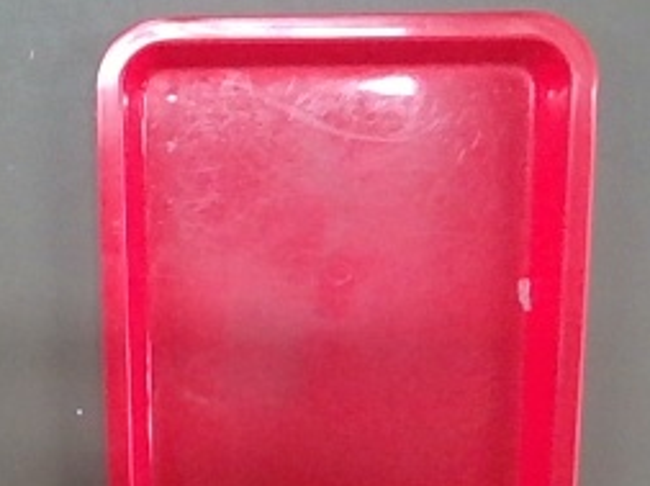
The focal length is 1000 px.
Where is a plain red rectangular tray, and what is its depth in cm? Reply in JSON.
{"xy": [345, 307], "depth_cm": 57.2}
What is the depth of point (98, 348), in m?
0.579
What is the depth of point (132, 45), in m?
0.522
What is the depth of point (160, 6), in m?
0.545
